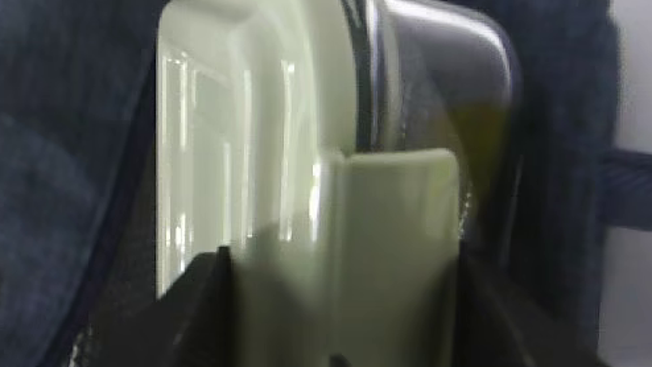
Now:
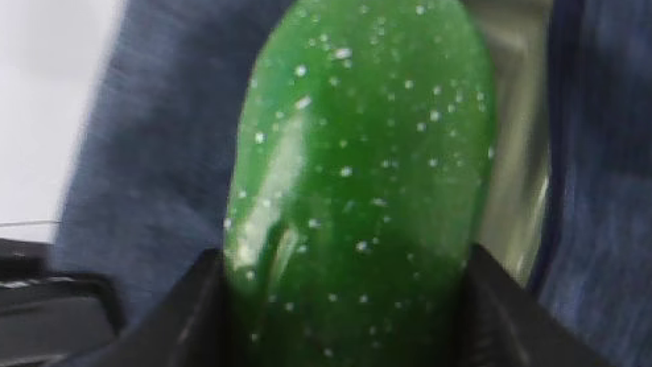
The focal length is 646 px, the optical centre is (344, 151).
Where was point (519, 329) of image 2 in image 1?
on the gripper
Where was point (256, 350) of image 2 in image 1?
moved
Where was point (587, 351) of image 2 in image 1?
on the gripper
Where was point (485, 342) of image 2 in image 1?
on the gripper
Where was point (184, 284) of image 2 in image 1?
on the gripper
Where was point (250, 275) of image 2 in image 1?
moved
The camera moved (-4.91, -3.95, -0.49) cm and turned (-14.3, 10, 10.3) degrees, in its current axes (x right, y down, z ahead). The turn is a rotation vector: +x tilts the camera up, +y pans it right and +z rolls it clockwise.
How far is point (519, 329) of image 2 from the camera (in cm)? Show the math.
In image 1: it moves with the camera, so can't triangulate
Depth ≈ 8.7 cm
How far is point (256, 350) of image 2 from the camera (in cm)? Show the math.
In image 1: it moved, so can't triangulate
Depth ≈ 10.0 cm
